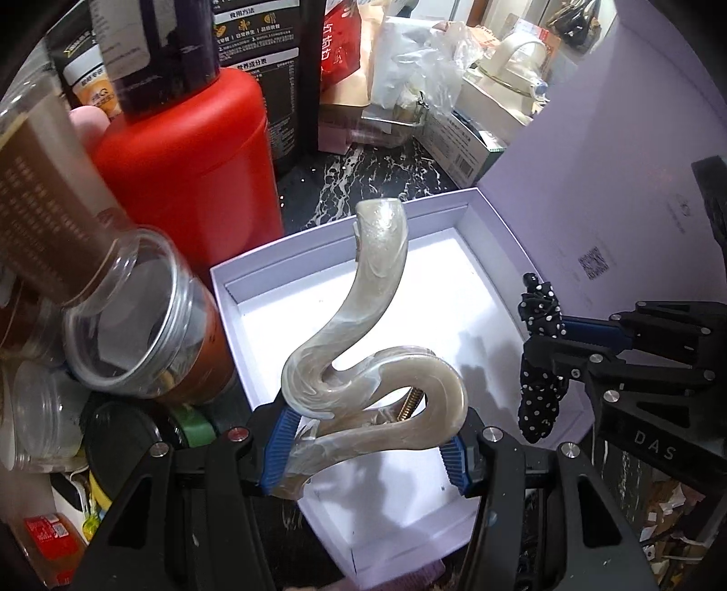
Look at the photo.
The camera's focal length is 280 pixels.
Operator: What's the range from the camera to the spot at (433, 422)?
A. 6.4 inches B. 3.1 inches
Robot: B.
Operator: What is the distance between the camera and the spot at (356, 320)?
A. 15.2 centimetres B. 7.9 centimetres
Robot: B.
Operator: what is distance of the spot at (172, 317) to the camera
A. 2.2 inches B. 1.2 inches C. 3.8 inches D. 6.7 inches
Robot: C.
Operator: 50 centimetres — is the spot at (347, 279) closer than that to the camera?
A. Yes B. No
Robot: A.
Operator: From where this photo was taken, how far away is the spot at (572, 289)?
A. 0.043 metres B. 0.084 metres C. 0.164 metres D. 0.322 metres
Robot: C.
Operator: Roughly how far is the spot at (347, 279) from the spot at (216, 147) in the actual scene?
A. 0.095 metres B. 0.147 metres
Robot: B.
